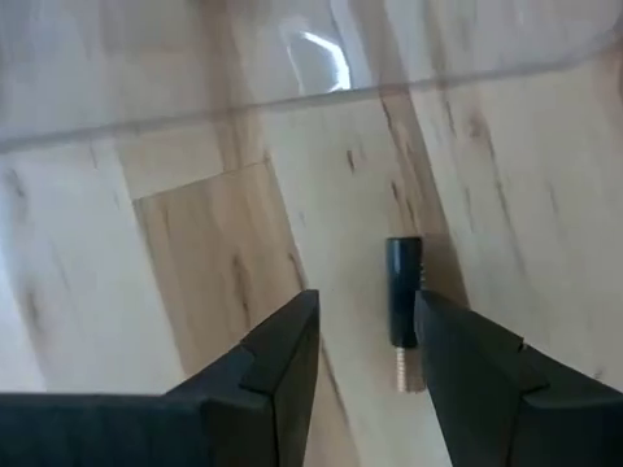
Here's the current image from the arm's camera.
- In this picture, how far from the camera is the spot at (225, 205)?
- 12.8 cm
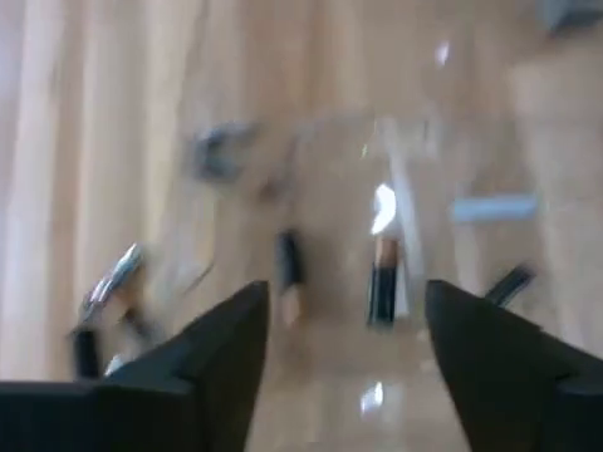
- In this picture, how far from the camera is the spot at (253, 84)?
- 25.3 cm
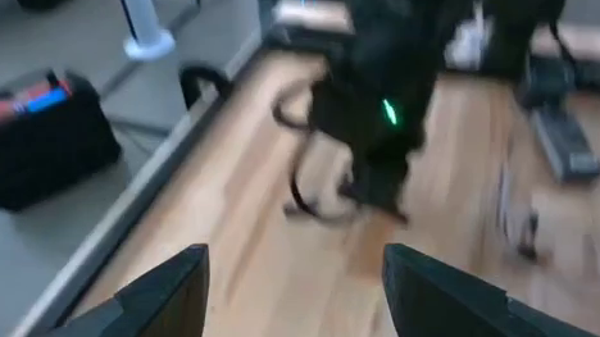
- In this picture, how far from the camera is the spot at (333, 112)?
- 31.8 cm
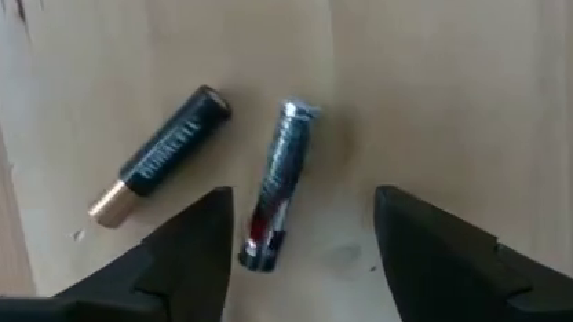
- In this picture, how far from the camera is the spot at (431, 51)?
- 10.7 cm
